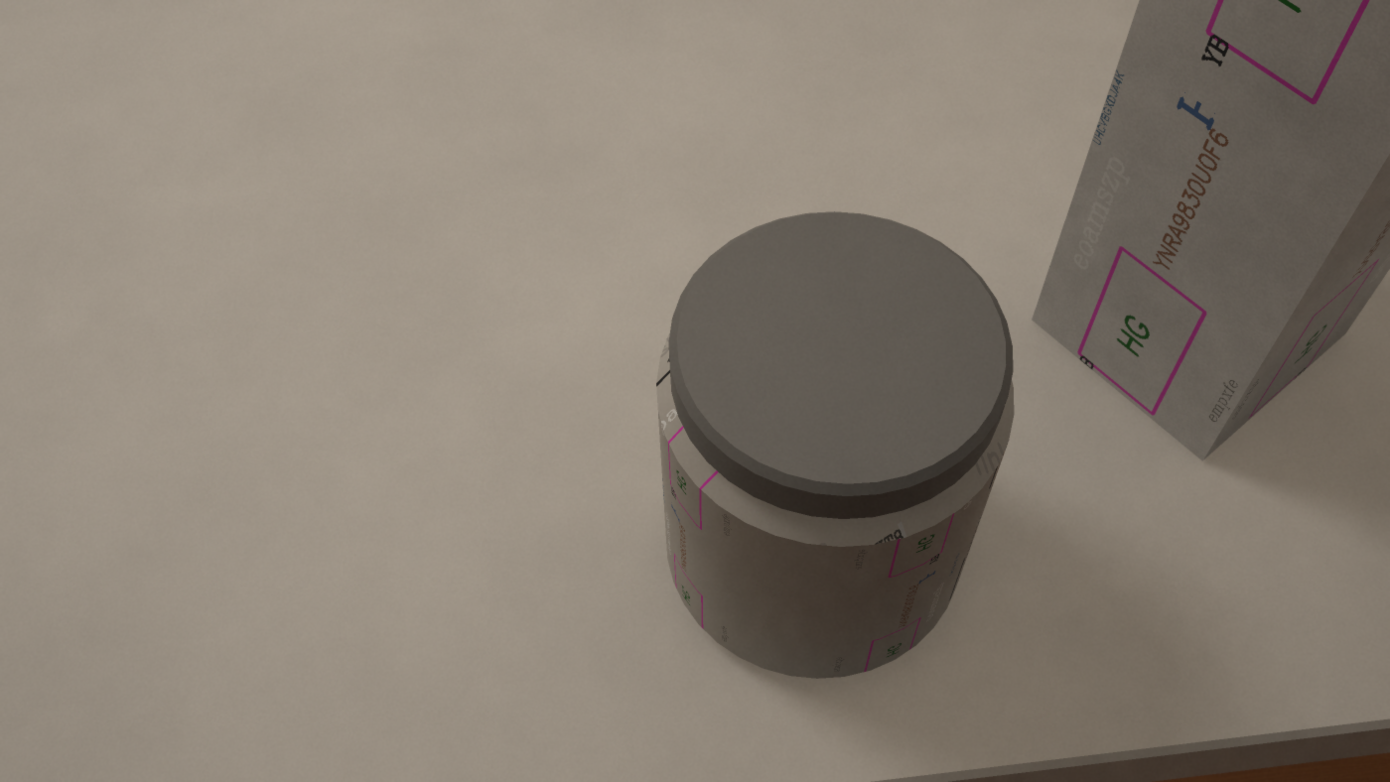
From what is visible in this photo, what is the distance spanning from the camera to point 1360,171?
32.0cm

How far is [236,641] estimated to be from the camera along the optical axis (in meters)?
0.402

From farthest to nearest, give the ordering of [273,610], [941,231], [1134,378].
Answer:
[941,231], [1134,378], [273,610]

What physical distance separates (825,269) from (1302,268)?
0.124 metres

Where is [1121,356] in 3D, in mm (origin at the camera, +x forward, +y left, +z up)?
(432, -134, 11)

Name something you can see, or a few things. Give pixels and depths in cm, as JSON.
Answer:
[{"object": "jar", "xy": [829, 439], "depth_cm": 30.9}]

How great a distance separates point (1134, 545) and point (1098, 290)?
0.257 ft

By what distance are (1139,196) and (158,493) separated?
0.306 m

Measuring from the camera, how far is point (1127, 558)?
1.355 feet

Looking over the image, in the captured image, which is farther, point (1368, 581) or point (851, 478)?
point (1368, 581)

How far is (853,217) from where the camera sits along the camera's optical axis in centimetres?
34.3

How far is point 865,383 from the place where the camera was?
0.317 metres

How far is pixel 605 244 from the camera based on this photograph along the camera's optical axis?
47.9 cm

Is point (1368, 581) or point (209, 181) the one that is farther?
point (209, 181)

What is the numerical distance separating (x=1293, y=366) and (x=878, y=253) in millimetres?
168

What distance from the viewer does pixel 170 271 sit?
47.5cm

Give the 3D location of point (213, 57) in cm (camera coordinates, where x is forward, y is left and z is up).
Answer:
(53.1, 18.5, 12.9)

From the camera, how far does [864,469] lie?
30.4 cm
